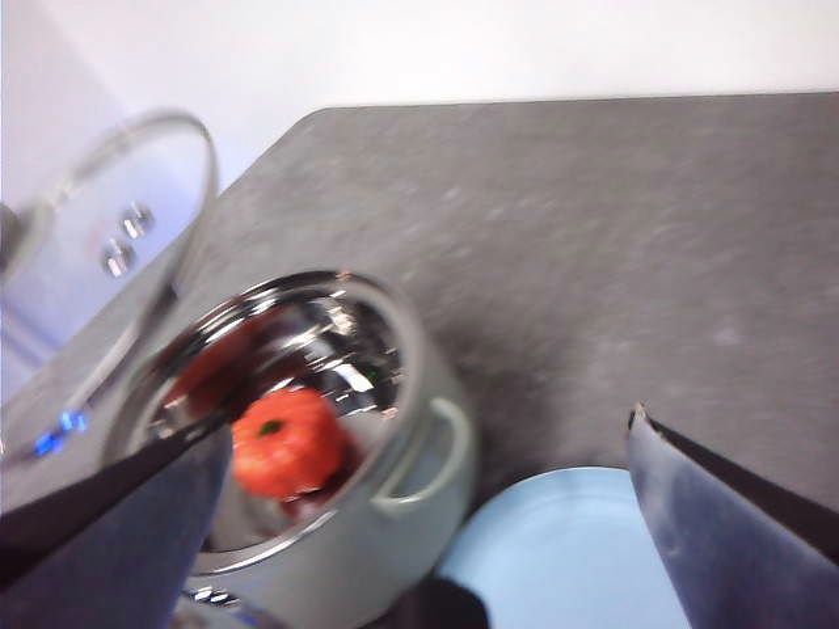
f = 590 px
Moving the center of a region of interest from the steamer over to the orange-red pumpkin, is the horizontal move to the left or right? Return JSON. -> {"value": "left"}
From the camera's view, which of right or left makes the statement 'the steamer lies to the ___ of the orange-red pumpkin' untrue? Return JSON. -> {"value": "left"}
After a left-right mirror of this image, would the part of the blue plate at [564, 557] sit in the right or left half? Return JSON. -> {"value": "left"}
To slide the blue plate at [564, 557] to the horizontal centre of the photo, which way should it move, right or left? Return JSON. -> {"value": "left"}
